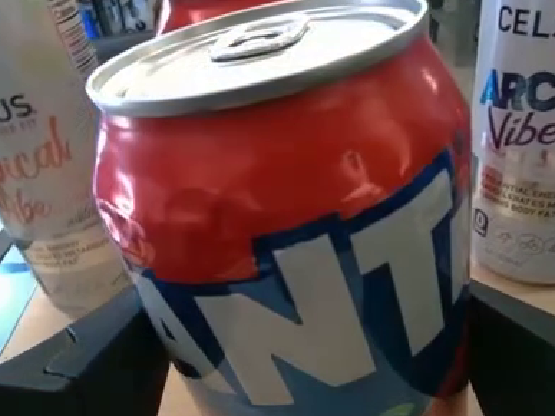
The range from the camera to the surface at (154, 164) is six centimetres.
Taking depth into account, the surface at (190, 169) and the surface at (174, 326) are three centimetres apart.
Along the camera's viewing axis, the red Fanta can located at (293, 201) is six centimetres out.
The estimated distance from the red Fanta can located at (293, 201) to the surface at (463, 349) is five centimetres.
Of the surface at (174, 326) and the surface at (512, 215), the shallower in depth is the surface at (174, 326).
